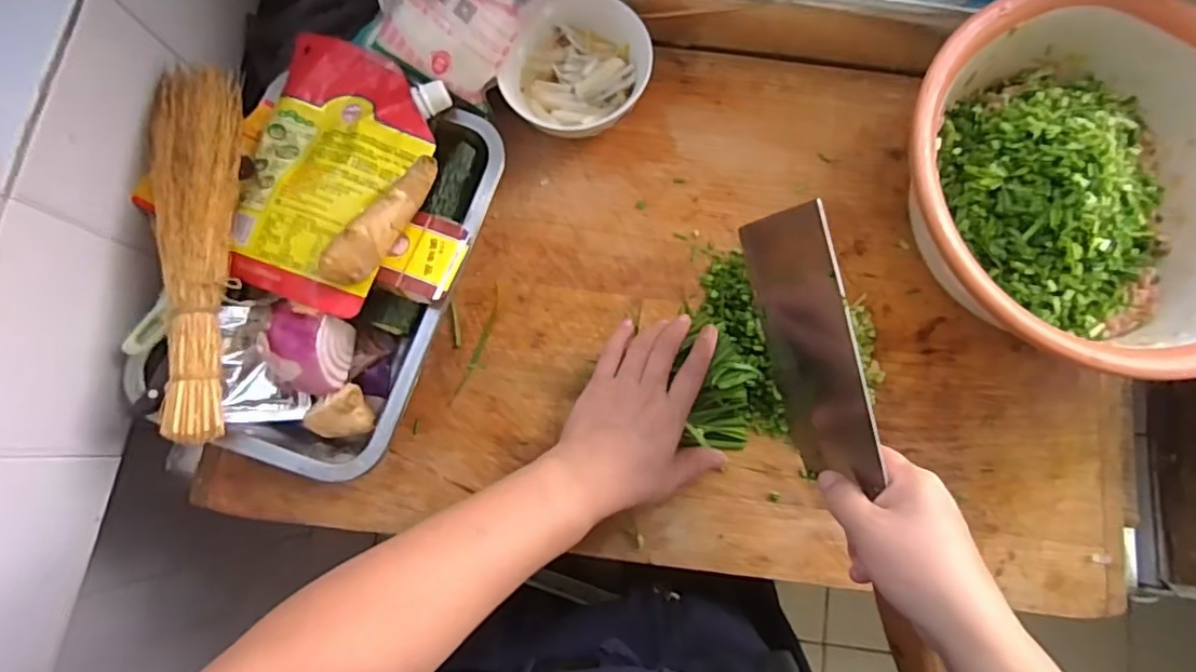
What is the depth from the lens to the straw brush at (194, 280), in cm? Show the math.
Edges: (194, 67), (194, 446)
Actual size across the line of sight ~ 26.4 cm
Size in pixels = 446 - 67 = 379 px
Focal length ~ 630 px
Depth = focal length * actual size / size in pixels = 630 * 26.4 / 379 = 43.9 cm
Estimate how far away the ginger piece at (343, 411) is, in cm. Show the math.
Edges: (302, 420), (375, 420)
Actual size across the line of sight ~ 5.4 cm
Size in pixels = 375 - 302 = 73 px
Depth = focal length * actual size / size in pixels = 630 * 5.4 / 73 = 46.6 cm
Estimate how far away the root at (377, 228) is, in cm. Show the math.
Edges: (437, 165), (323, 279)
Actual size across the line of sight ~ 11.5 cm
Size in pixels = sqrt((437 - 323)**2 + (279 - 165)**2) = 161 px
Depth = focal length * actual size / size in pixels = 630 * 11.5 / 161 = 45.0 cm
